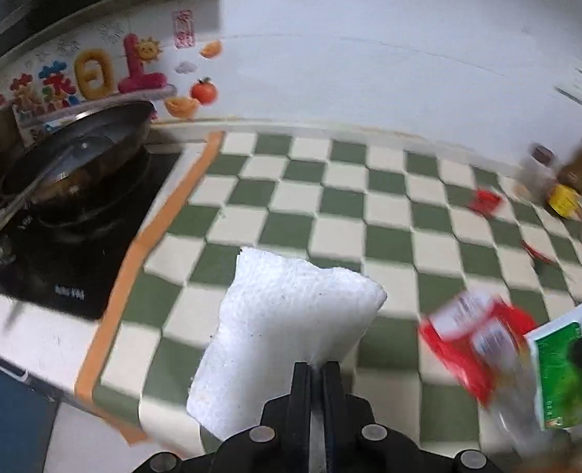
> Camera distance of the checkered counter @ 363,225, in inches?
18.6 in or so.
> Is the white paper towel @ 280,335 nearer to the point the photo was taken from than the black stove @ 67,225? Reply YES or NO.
YES.
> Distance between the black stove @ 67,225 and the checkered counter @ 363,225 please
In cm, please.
The distance is about 47.4 cm.
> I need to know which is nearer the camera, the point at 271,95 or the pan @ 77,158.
The pan @ 77,158 is closer to the camera.
